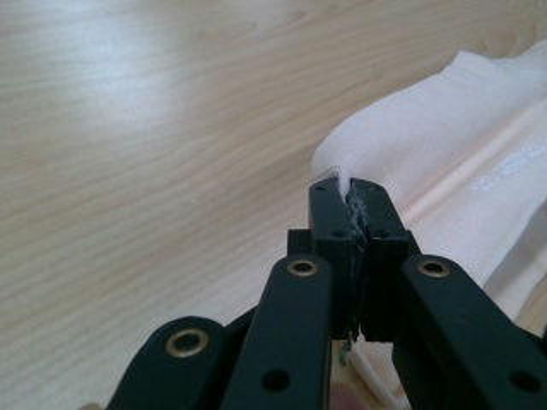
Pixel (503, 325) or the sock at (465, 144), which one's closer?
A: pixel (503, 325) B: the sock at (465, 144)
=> A
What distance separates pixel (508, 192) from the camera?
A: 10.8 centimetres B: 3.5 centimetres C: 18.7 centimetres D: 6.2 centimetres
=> A
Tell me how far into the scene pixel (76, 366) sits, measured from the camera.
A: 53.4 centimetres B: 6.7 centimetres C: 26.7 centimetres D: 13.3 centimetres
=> D
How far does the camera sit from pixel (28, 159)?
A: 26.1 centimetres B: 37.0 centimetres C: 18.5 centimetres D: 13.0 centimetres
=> C
